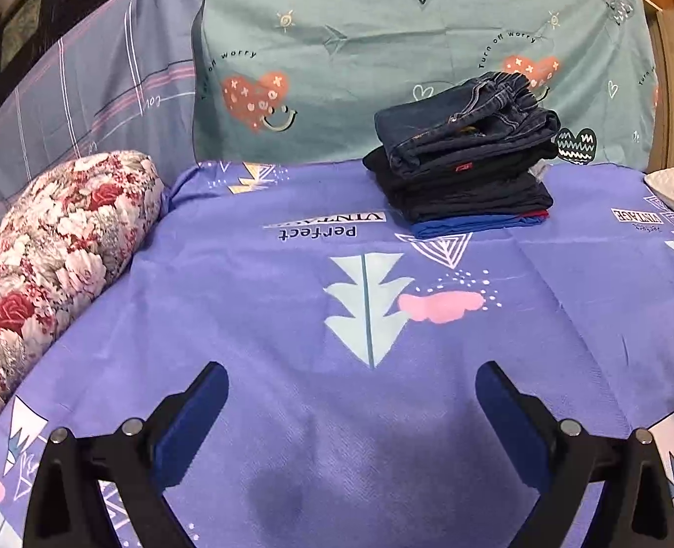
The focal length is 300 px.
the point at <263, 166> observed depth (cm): 60
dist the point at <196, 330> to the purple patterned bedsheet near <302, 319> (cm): 12
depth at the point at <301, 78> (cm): 51
